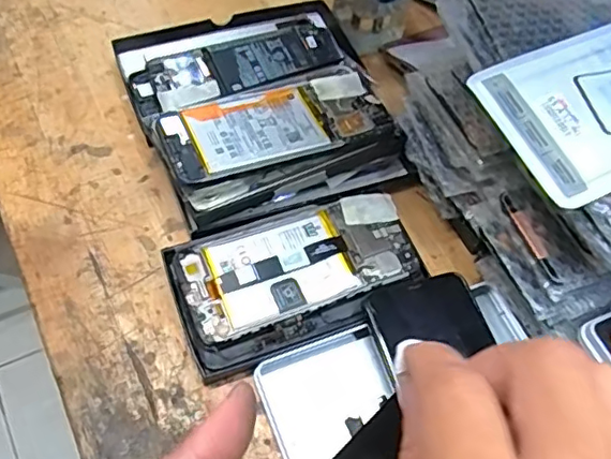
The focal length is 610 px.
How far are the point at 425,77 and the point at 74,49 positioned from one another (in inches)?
11.75

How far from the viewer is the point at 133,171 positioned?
1.532 feet

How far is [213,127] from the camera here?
43.3cm

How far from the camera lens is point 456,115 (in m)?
0.40

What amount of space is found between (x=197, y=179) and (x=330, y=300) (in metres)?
0.12

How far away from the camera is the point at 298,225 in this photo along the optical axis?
1.425 feet

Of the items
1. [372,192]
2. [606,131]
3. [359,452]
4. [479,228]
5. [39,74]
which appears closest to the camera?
[359,452]

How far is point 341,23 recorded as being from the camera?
56.5cm

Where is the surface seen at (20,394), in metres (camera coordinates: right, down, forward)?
(-0.487, 0.282, 1.047)

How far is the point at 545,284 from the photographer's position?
366 millimetres

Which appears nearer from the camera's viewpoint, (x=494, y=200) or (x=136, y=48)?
(x=494, y=200)

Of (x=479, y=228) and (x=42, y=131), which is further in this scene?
(x=42, y=131)

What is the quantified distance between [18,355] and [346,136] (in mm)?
878

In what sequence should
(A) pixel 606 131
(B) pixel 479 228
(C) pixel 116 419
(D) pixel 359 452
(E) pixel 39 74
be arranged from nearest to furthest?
(D) pixel 359 452, (A) pixel 606 131, (C) pixel 116 419, (B) pixel 479 228, (E) pixel 39 74

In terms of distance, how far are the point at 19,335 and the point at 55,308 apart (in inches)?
31.26

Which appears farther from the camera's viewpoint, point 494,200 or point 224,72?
point 224,72

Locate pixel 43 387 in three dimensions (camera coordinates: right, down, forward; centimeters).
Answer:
(-45.3, 27.3, 105.6)

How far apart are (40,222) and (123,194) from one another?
61 millimetres

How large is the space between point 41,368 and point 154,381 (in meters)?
0.79

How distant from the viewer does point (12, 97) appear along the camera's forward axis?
487 mm

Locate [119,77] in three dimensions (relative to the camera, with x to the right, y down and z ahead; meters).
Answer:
(-0.154, -0.125, 0.506)

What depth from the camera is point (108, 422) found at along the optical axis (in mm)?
371

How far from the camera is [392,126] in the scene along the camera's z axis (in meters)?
0.46
